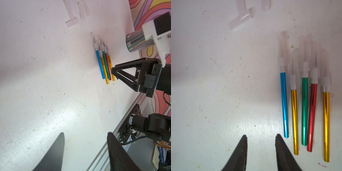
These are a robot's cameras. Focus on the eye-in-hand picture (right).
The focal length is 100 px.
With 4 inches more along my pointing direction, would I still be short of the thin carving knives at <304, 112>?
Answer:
no
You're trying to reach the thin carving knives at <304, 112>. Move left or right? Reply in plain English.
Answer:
Aligning the TCP with the thin carving knives at <304, 112> requires a shift to the right.
